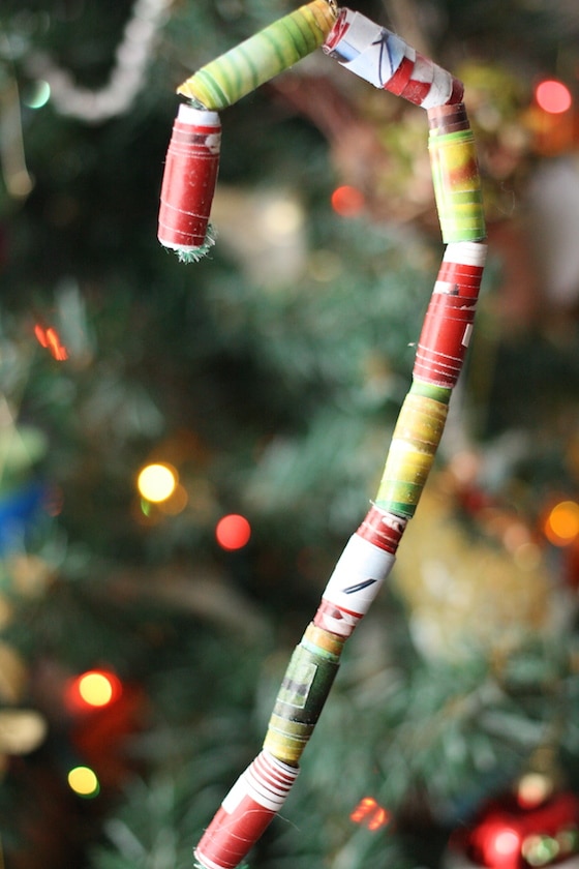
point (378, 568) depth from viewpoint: 188 millimetres
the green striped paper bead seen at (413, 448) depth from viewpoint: 187 millimetres
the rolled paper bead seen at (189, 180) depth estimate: 177 millimetres
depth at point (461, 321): 188 millimetres
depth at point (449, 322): 188 millimetres
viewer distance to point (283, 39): 176 millimetres
